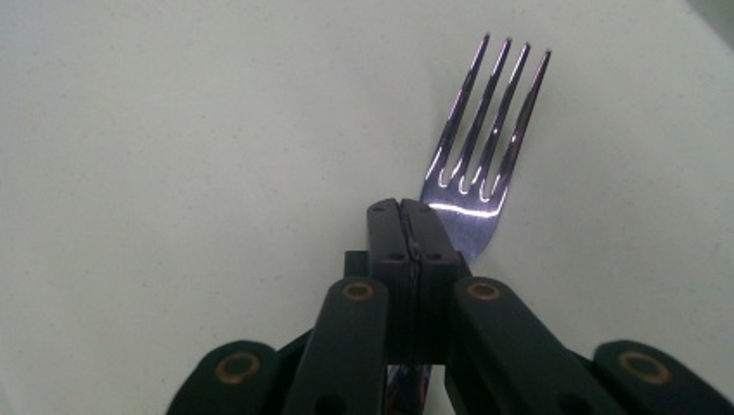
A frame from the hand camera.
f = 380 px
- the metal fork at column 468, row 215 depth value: 96 mm.
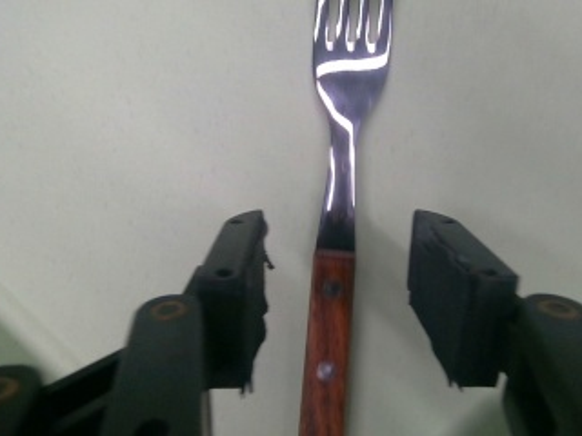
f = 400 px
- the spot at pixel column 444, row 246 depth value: 80 mm.
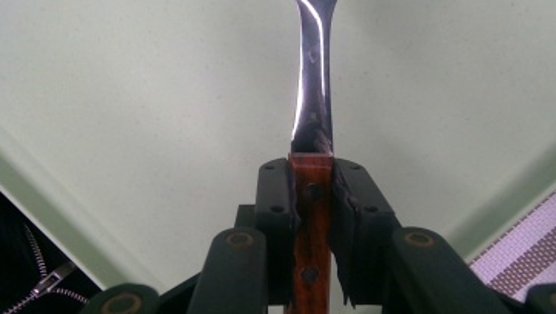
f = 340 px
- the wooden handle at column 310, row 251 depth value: 94 mm.
